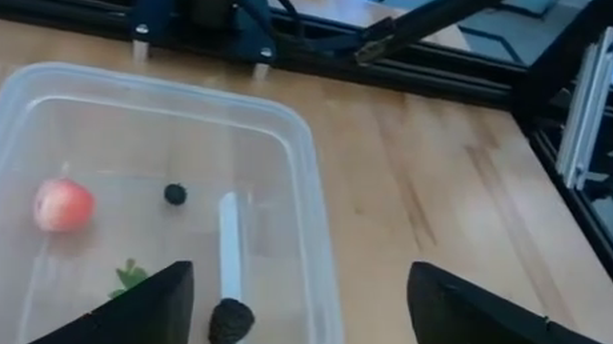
Operator: From the camera's angle, does the pink round fruit @ (63, 206) head right if it's pushed away from the small dark berry @ (175, 195)?
Robot: No
Operator: If the larger dark berry @ (232, 322) tows the pink round fruit @ (63, 206) behind it, which way is the pair heading in the image, left or right?
Robot: Right
Operator: Which direction, left or right, do you sweep the small dark berry @ (175, 195) to get it closer to the gripper, as the camera sees it?
Robot: Right
